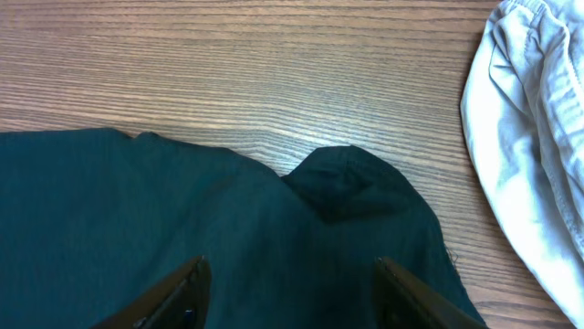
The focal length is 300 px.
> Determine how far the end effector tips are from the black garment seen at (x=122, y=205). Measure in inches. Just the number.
8.3
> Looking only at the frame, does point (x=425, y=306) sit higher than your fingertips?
no
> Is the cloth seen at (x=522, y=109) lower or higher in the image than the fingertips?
higher
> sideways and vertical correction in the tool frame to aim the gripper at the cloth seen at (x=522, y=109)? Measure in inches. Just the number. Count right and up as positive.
[6.3, 0.8]
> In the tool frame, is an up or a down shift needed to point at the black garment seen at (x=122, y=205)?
down
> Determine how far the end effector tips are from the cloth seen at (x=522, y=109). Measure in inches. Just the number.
8.2
